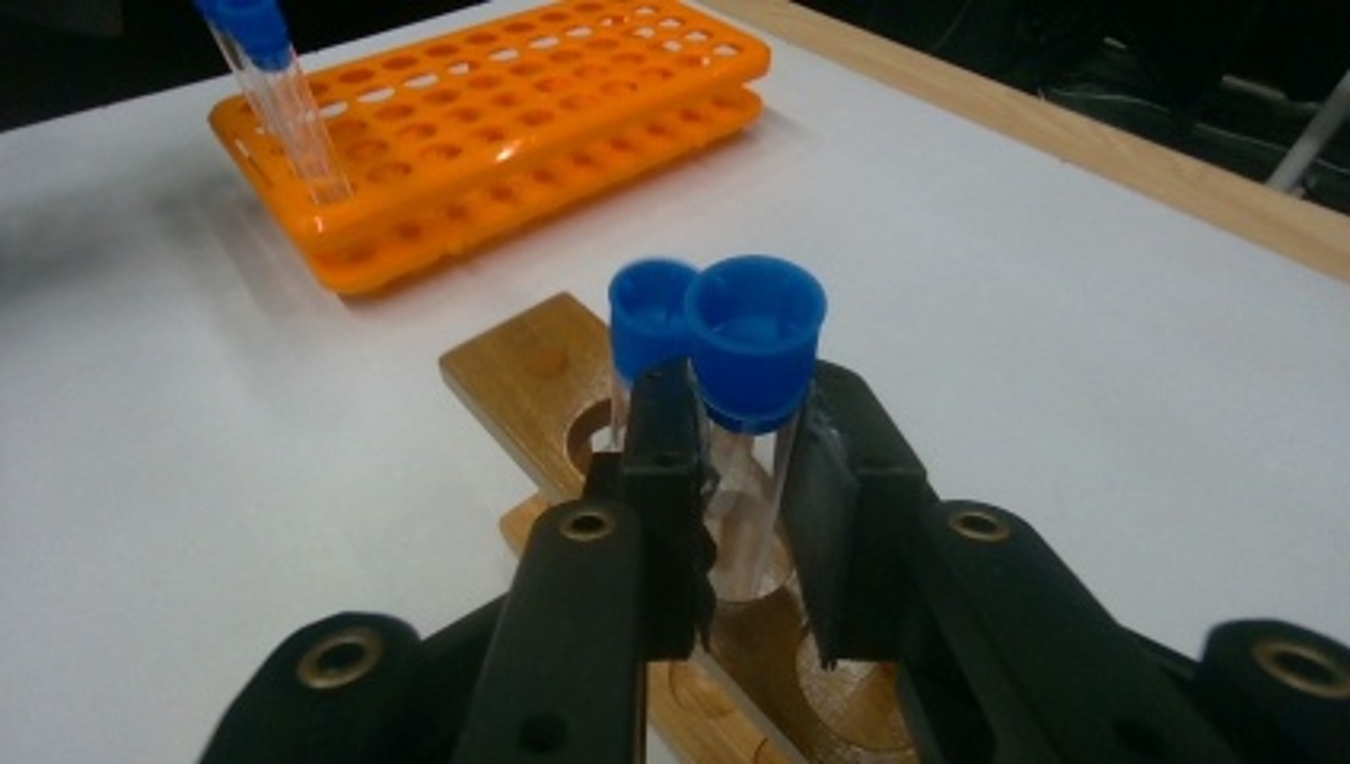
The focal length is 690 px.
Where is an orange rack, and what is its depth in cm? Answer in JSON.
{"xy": [504, 119], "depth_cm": 30.1}
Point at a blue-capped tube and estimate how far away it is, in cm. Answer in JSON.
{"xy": [753, 297], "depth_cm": 7.2}
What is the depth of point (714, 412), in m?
0.076
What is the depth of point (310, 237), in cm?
25.2
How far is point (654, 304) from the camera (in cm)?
8.8
